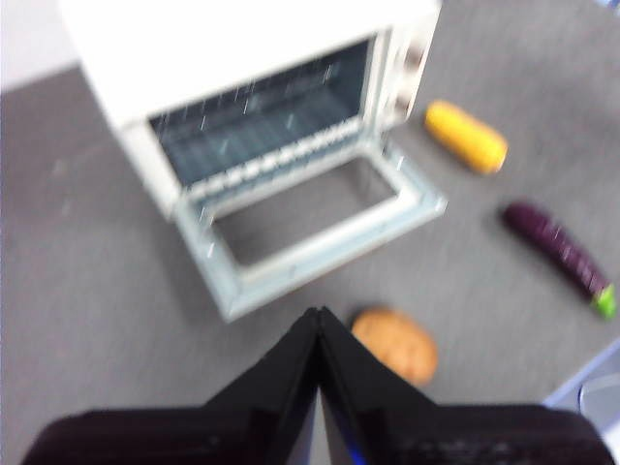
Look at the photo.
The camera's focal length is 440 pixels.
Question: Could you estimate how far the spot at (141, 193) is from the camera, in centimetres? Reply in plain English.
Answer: 59.6 cm, roughly.

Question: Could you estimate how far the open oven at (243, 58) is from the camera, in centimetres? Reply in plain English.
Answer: 42.5 cm, roughly.

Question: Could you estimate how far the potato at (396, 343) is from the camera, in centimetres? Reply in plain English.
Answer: 45.5 cm, roughly.

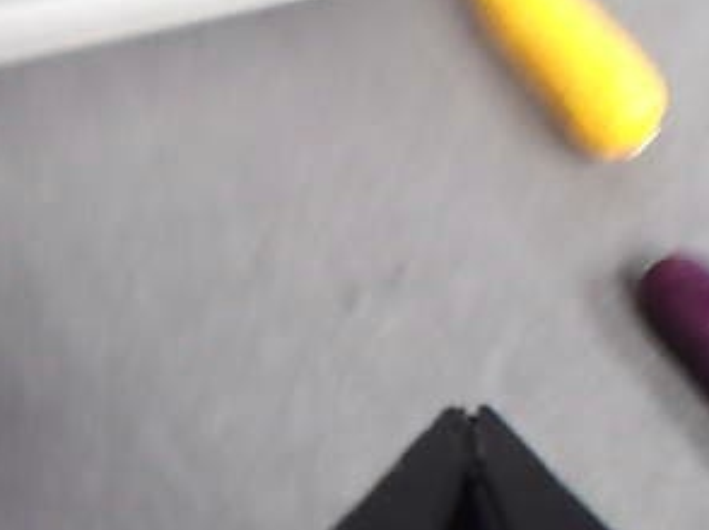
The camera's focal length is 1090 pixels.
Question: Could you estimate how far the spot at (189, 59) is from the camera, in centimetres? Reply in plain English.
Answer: 49.0 cm, roughly.

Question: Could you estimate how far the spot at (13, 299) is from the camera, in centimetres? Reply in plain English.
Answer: 41.9 cm, roughly.

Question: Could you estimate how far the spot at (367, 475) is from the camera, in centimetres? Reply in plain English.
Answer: 44.0 cm, roughly.

